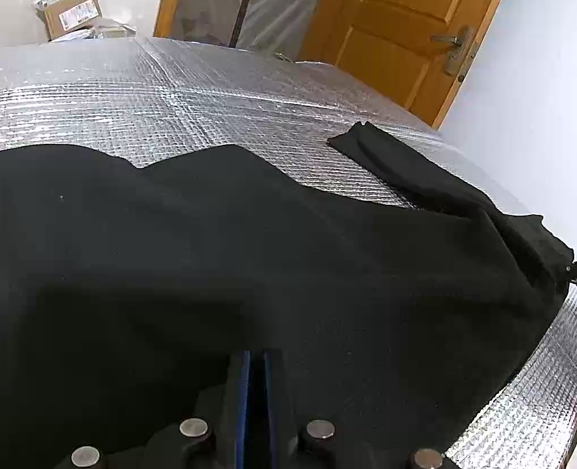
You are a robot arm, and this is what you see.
[request] What's the depth to the black garment located at (150, 278)?
[A] 12.0 cm [B] 18.1 cm [C] 8.0 cm
[reply] [A] 12.0 cm
[request] What's the depth to the spot at pixel (111, 183)?
[A] 65.5 cm [B] 30.7 cm [C] 14.4 cm
[reply] [C] 14.4 cm
[request] What's the depth to the spot at pixel (207, 123)?
[A] 27.4 cm [B] 58.6 cm
[reply] [A] 27.4 cm
